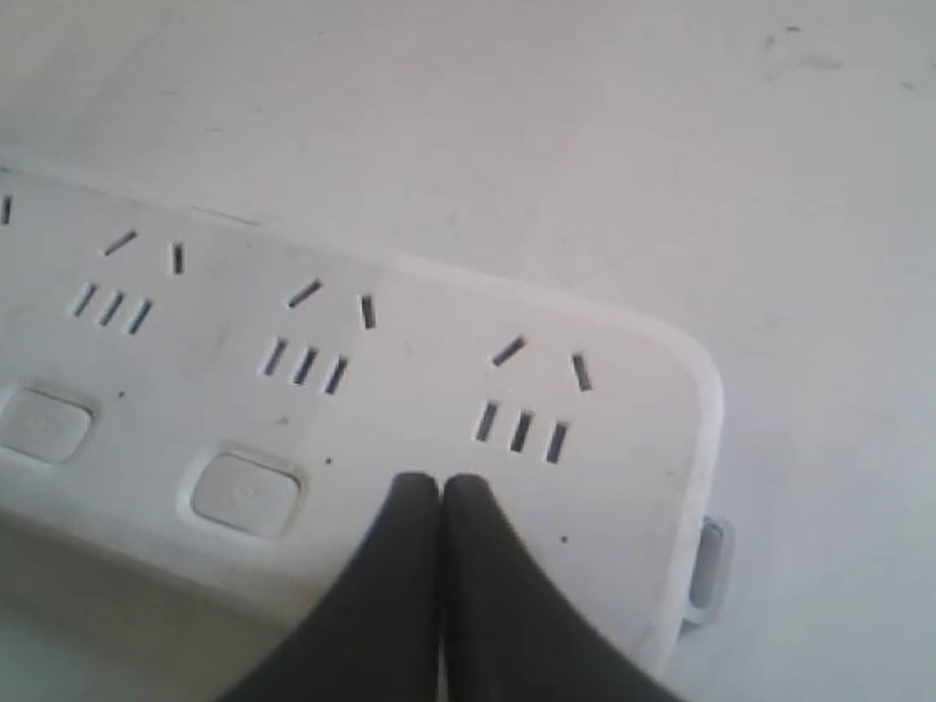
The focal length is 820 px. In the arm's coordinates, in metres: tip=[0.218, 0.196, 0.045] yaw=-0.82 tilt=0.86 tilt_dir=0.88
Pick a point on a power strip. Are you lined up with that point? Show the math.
Power strip: pixel (189, 392)
Where the gripper would land, going straight down: (462, 592)
Gap right in the image ≈ -0.042 m
Gap up in the image ≈ 0.025 m
Image right, in the arm's axes = (cos(yaw), sin(yaw)) = (cos(-0.82), sin(-0.82)) = (0.682, -0.731)
Image up, in the arm's axes = (-sin(yaw), cos(yaw)) = (0.731, 0.682)
Move = gap right * image right + gap up * image up = -0.042 * (0.682, -0.731) + 0.025 * (0.731, 0.682) = (-0.010, 0.048) m
Target = tip + move = (0.218, 0.196) + (-0.010, 0.048) = (0.208, 0.244) m
Distance to move = sqrt((-0.010)^2 + 0.048^2) = 0.049 m
Lined up (within 0.02 m)? 0.049 >= 0.02, so no
